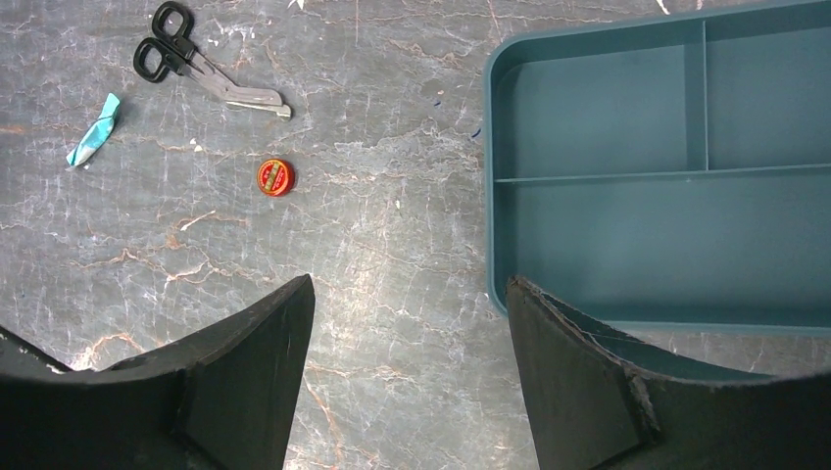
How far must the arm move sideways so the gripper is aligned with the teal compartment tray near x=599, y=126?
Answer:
10.7 cm right
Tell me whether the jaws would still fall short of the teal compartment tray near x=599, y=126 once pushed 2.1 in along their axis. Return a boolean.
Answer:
true
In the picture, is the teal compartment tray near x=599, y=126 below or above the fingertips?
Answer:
above
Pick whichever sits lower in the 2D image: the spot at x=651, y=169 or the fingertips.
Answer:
the fingertips
